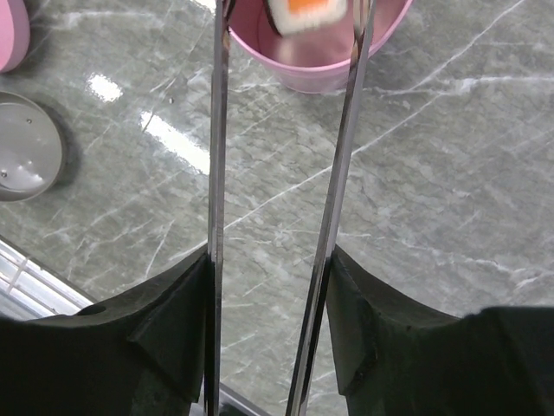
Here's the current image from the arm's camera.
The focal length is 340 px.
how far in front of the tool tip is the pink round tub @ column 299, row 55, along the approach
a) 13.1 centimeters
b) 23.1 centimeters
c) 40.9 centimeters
b

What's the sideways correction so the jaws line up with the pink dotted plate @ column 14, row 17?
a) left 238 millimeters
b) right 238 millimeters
a

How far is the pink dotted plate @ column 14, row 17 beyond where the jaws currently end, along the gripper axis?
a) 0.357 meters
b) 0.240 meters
b

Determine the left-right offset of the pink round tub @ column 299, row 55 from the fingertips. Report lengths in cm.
Right 1.8 centimeters.

